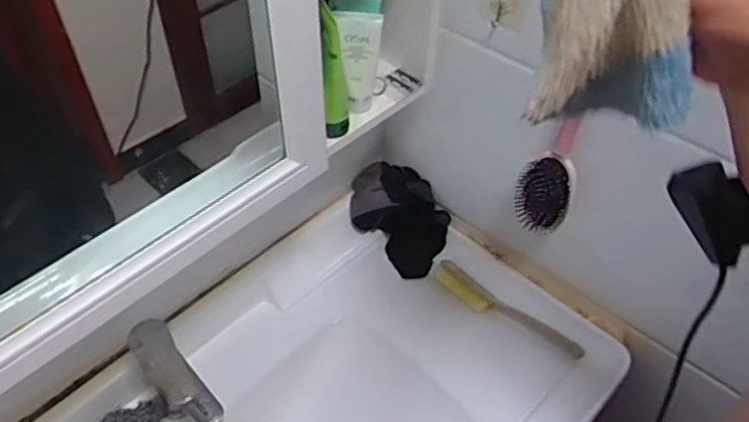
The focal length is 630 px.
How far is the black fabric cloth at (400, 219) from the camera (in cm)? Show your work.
Edge pixels: (360, 171), (440, 253)
Actual size across the view ≈ 17.4 cm
Size in pixels = √((440 − 360)² + (253 − 171)²) = 115 px
Depth = focal length × actual size ÷ size in pixels = 630 × 17.4 ÷ 115 = 95.3 cm
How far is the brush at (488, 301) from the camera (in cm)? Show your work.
Edge pixels: (437, 267), (578, 358)
Actual size across the view ≈ 23.4 cm
Size in pixels = √((578 − 437)² + (358 − 267)²) = 168 px
Depth = focal length × actual size ÷ size in pixels = 630 × 23.4 ÷ 168 = 87.8 cm
